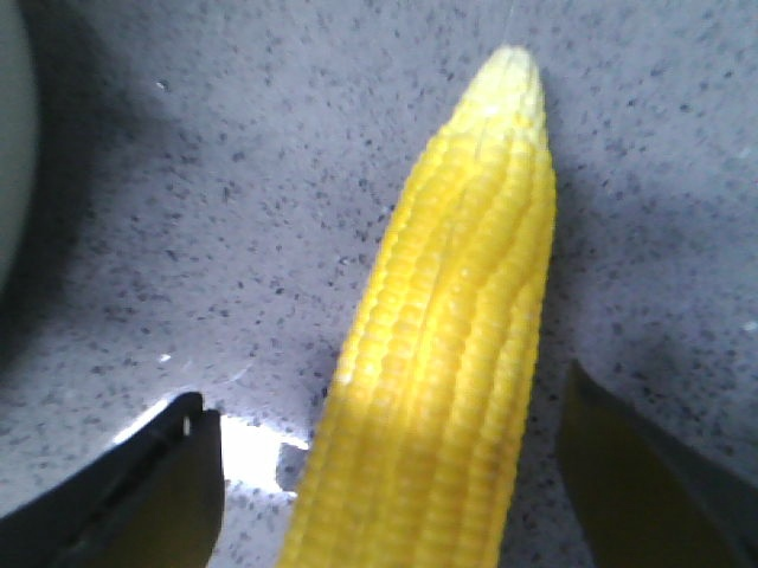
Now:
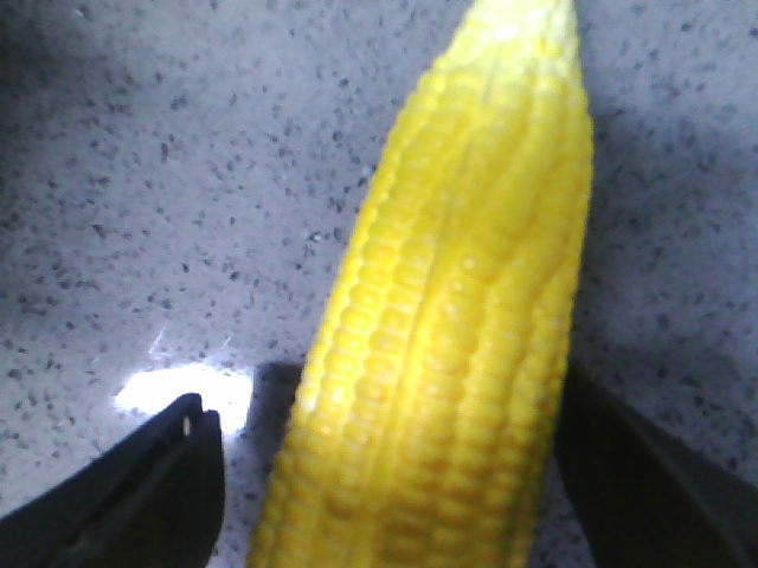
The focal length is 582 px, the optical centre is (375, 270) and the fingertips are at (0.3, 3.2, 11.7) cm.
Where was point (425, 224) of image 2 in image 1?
[433, 244]
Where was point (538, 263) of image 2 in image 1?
[515, 273]
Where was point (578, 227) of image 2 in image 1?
[545, 250]
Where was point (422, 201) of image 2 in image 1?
[430, 229]
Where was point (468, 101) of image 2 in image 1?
[464, 158]
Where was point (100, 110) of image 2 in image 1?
[175, 161]
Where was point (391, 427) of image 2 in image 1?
[409, 389]
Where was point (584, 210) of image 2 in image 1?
[550, 237]
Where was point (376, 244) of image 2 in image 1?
[396, 259]
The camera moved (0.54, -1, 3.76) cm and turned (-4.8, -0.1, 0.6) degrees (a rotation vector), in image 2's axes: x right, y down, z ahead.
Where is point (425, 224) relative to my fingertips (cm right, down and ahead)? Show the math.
Same point in image 1: (433, 244)
Lens distortion: small
Without the rotation = (433, 244) rotated by (4.8, 0.1, -0.6) degrees = (434, 194)
Parallax in y = 194 - 224 = -30 px
Pixels from centre = 194 - 270 = -76 px
Depth = (focal length · move down - pixels from centre · move ahead) / parallax = (582 · (-1) - (-76) · 3.76) / (-30) = (-582 - (-285.76)) / (-30) = -296.24 / (-30) = 9.9 cm
Right of the camera = (x - centre x) · depth / focal length = (425 - 375) · 9.9 / 582 = 0.9 cm
Down from the camera = (y - centre y) · depth / focal length = (224 - 270) · 9.9 / 582 = -0.8 cm
Offset = (right, down, depth) - fingertips = (0.9, -0.8, 9.9) - (0.3, 3.2, 11.7) = (0.6, -4.0, -1.8) cm
If I closed now, would that point be between the fingertips? no
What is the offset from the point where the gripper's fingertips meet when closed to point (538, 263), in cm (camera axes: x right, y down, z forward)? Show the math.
Same point in image 1: (515, 273)
Lens distortion: small
Without the rotation = (515, 273) rotated by (4.8, 0.1, -0.6) degrees = (516, 223)
Parallax in y = 223 - 263 = -40 px
Pixels from centre = 223 - 270 = -47 px
Depth = (focal length · move down - pixels from centre · move ahead) / parallax = (582 · (-1) - (-47) · 3.76) / (-40) = (-582 - (-176.72)) / (-40) = -405.28 / (-40) = 10.1 cm
Right of the camera = (x - centre x) · depth / focal length = (538 - 375) · 10.1 / 582 = 2.8 cm
Down from the camera = (y - centre y) · depth / focal length = (263 - 270) · 10.1 / 582 = -0.1 cm
Offset = (right, down, depth) - fingertips = (2.8, -0.1, 10.1) - (0.3, 3.2, 11.7) = (2.5, -3.3, -1.6) cm
If I closed now, would that point be between the fingertips? no
